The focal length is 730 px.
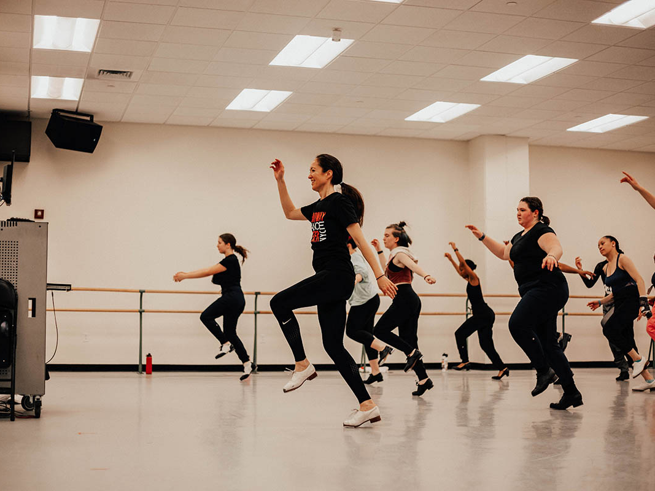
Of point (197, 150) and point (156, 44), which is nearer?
point (156, 44)

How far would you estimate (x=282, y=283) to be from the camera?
10.3 meters

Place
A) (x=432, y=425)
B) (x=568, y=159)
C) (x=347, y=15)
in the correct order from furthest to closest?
(x=568, y=159) > (x=347, y=15) > (x=432, y=425)

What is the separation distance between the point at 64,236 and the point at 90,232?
1.07ft

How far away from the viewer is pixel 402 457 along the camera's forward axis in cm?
321

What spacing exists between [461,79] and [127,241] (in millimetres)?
4803

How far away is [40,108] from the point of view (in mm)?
9117

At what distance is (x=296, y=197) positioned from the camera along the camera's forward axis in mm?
10557

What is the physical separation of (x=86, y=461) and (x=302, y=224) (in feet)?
25.0

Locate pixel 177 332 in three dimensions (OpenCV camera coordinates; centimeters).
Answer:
(-202, 117, 981)

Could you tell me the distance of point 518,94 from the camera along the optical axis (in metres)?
8.62

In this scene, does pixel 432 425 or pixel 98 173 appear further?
pixel 98 173

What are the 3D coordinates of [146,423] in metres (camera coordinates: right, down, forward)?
(-1.05, 1.03, 4.23)

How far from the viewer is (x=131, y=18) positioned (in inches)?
247

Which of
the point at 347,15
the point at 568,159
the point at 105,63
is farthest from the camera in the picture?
the point at 568,159

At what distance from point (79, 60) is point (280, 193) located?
404 cm

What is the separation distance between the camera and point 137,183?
9852 millimetres

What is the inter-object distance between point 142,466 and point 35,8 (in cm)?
453

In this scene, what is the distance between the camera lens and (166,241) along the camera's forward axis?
991 centimetres

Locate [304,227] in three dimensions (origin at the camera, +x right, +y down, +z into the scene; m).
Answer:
(-0.33, -0.26, 10.53)

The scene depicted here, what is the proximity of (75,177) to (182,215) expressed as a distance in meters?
1.46

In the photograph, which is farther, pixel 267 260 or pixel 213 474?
pixel 267 260

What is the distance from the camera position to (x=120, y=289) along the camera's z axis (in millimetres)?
9335
